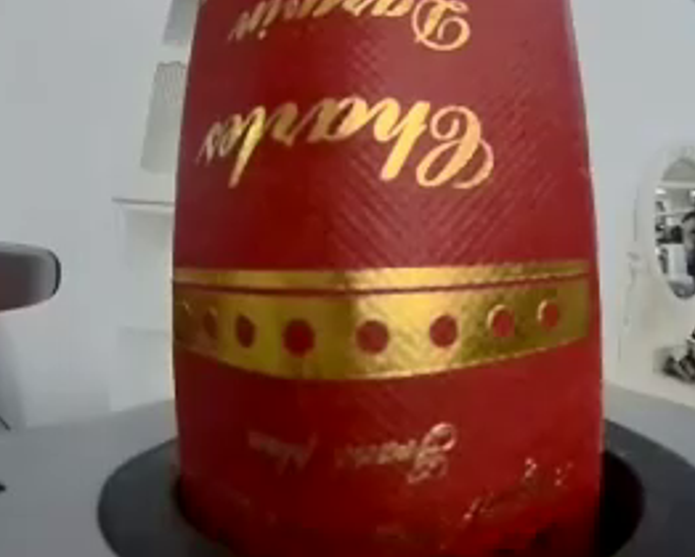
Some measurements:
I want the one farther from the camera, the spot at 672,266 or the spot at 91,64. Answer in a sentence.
The spot at 672,266 is further away.
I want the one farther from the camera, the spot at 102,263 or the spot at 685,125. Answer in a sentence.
The spot at 685,125 is further away.
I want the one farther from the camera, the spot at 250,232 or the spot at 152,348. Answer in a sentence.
The spot at 152,348 is further away.
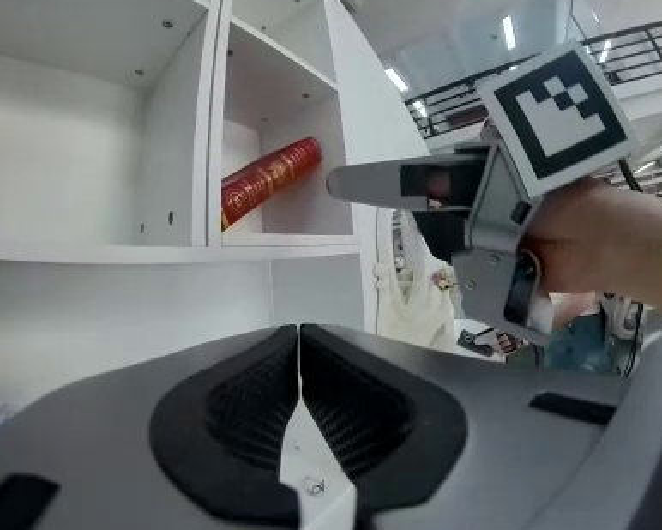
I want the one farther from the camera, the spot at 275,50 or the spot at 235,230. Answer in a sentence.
The spot at 235,230 is further away.
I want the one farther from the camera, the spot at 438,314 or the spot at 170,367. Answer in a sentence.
The spot at 438,314 is further away.
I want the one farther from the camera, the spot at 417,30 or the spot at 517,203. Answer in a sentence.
The spot at 417,30 is further away.
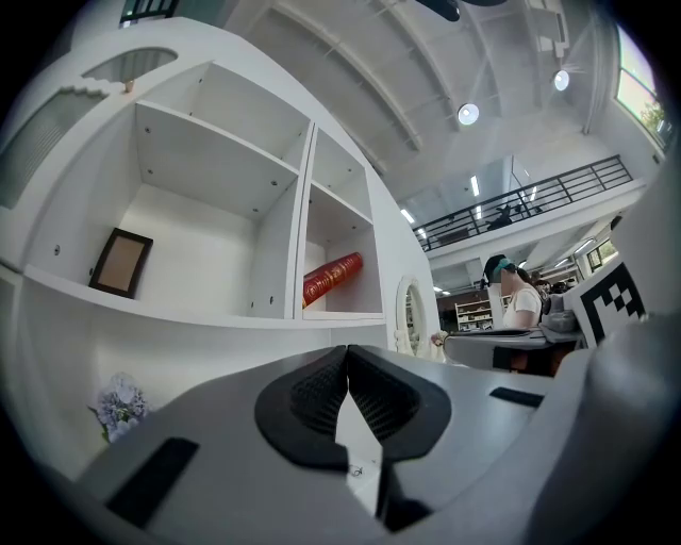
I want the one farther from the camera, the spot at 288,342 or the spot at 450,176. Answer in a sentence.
The spot at 450,176 is further away.
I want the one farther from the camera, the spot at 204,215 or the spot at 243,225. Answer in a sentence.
The spot at 243,225 is further away.
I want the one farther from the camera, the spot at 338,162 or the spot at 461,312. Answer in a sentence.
The spot at 461,312 is further away.
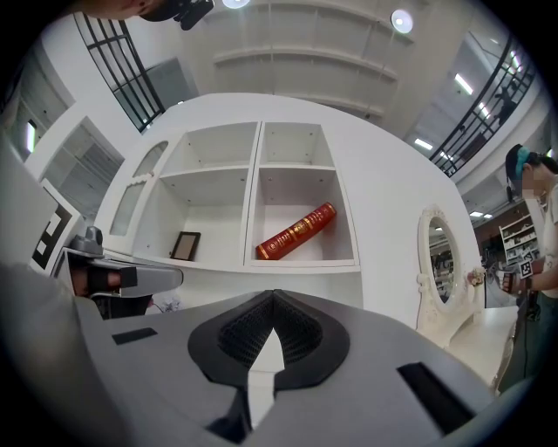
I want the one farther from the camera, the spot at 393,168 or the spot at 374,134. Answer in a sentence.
The spot at 374,134 is further away.
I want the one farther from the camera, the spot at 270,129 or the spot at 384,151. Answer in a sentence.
The spot at 384,151 is further away.
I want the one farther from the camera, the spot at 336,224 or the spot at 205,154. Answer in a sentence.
The spot at 205,154 is further away.
